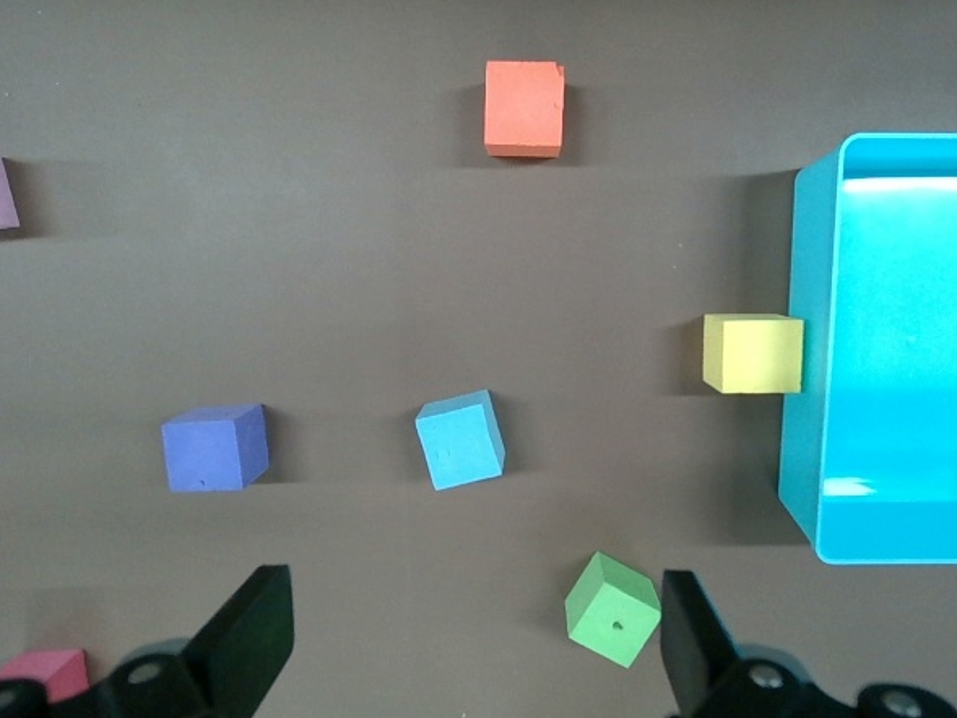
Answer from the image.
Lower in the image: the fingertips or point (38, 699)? Point (38, 699).
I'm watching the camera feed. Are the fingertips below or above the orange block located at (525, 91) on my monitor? Below.
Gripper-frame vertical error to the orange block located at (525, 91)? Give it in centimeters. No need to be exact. 22 cm up.
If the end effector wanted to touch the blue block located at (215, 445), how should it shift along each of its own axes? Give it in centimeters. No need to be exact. 24 cm to the left, 6 cm down, 35 cm forward.
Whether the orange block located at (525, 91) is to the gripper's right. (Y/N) Y.
